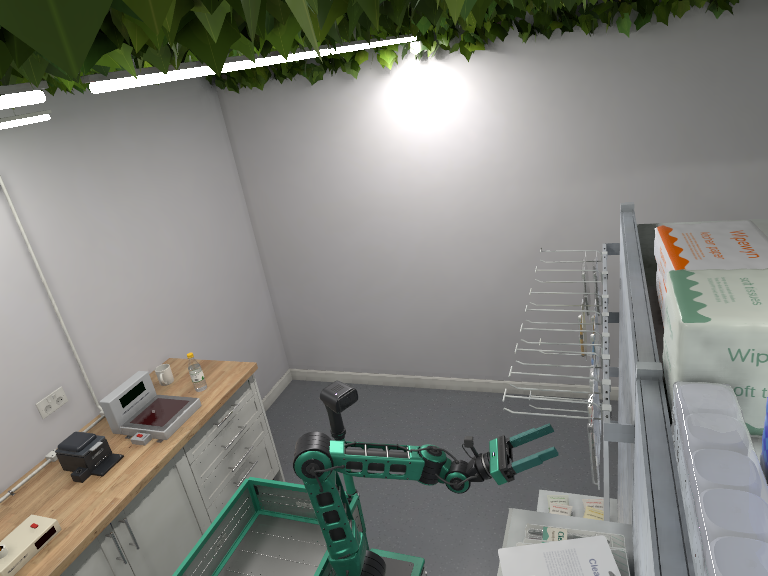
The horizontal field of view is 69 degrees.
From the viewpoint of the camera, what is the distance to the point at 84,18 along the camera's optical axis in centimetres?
13.2

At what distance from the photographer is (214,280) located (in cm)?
376.1

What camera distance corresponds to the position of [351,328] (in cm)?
426.2

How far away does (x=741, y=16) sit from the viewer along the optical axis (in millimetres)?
2691

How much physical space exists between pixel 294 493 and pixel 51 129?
204.6 centimetres

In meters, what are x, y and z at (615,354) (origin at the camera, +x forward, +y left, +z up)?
(3.641, -1.508, -0.433)

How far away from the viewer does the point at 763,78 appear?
2.766 metres

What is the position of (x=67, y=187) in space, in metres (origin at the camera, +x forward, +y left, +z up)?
(2.729, 1.546, 0.491)

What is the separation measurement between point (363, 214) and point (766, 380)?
117.80 inches

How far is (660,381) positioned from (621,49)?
7.652ft

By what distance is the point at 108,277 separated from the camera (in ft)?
9.690

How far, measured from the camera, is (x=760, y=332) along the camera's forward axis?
99.4 centimetres

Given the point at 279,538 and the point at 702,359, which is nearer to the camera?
the point at 702,359

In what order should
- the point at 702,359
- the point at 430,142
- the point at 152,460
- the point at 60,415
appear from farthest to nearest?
the point at 430,142 > the point at 60,415 > the point at 152,460 > the point at 702,359

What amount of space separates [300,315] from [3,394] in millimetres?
2198

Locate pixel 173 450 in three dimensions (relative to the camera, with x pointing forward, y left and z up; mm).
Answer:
(2527, 952, -735)

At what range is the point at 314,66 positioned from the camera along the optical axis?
3418 millimetres

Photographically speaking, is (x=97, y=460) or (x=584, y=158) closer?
(x=97, y=460)

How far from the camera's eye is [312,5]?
19.70 inches

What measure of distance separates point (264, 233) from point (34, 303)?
1806 mm

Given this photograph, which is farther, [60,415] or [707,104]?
[707,104]

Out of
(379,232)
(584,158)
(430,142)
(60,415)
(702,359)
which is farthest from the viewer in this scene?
(379,232)

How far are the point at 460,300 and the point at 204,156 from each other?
1.961m
